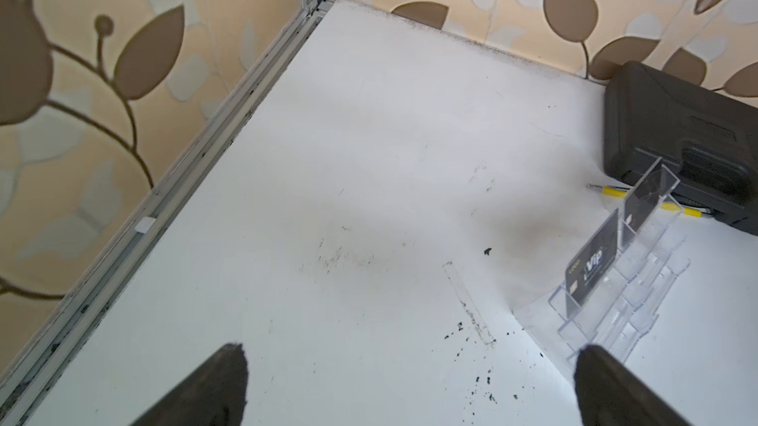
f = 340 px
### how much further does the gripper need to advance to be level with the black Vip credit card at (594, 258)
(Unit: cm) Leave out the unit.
16.5

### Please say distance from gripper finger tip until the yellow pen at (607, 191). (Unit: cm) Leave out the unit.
44.3

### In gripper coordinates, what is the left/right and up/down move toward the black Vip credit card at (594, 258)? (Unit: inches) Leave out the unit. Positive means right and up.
+6.1, -4.1

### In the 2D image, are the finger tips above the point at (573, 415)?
yes

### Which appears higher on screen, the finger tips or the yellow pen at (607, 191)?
the yellow pen at (607, 191)

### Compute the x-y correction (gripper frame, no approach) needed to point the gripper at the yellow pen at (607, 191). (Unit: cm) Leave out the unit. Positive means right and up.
+26.1, -13.7

